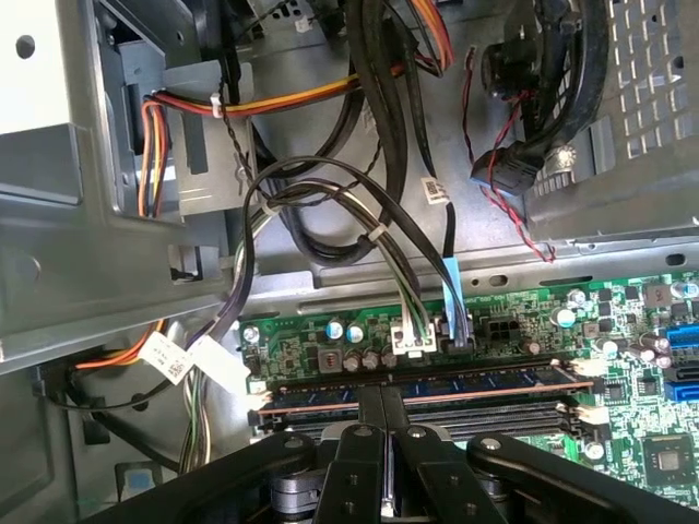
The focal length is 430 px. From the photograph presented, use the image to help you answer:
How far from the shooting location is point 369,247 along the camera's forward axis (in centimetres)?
20.6

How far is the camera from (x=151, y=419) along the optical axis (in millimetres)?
233

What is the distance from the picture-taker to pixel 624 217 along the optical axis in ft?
0.414

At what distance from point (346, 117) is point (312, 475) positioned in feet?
0.456

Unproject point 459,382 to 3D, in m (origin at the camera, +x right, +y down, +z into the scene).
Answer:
(0.049, 0.052, 0.192)

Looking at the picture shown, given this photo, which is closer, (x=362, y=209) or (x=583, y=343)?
(x=362, y=209)

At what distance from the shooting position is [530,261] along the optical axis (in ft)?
0.704

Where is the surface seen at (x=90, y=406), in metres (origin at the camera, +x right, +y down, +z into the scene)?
(-0.142, 0.076, 0.233)

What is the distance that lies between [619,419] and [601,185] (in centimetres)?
12.8

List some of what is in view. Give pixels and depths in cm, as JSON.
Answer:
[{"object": "blue stick", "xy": [492, 382], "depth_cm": 18.8}]

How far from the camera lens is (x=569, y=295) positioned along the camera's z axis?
0.659 ft

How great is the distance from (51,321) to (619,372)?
224 millimetres

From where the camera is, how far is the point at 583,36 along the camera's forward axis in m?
0.117

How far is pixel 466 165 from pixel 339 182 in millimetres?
65

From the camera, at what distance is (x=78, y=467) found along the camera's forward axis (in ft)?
0.780

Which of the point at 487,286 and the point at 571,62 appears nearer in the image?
the point at 571,62

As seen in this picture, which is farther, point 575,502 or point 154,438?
point 154,438

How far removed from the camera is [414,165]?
0.718ft
